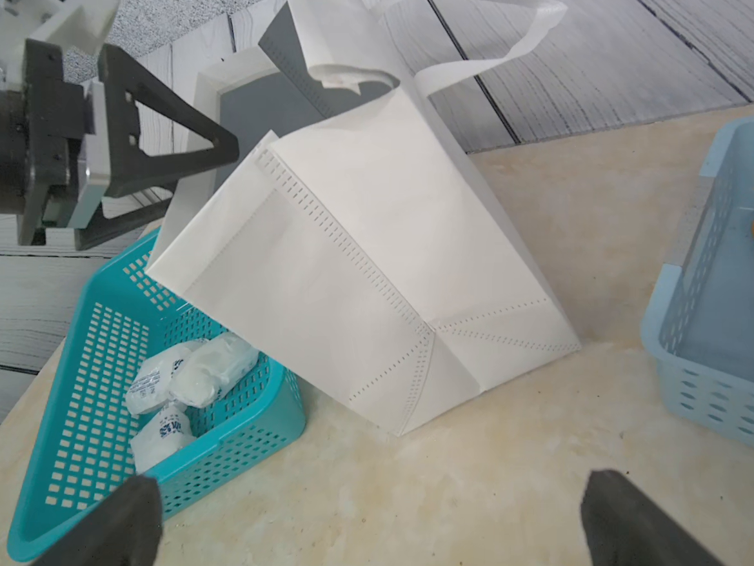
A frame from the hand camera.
[request] Tell the distance of the fingers tips to the light-blue basket at (724, 392).
[reply] The light-blue basket at (724, 392) is 23.6 centimetres away.
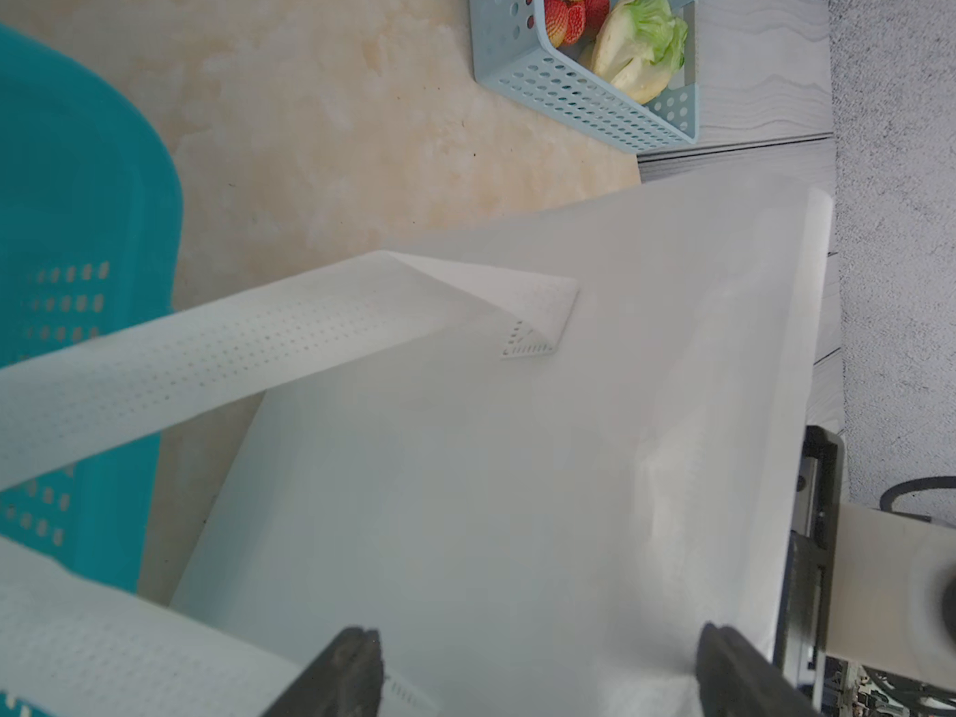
[request] Tell the distance of the fingers tips to the teal basket at (31, 159).
[reply] The teal basket at (31, 159) is 20.0 centimetres away.
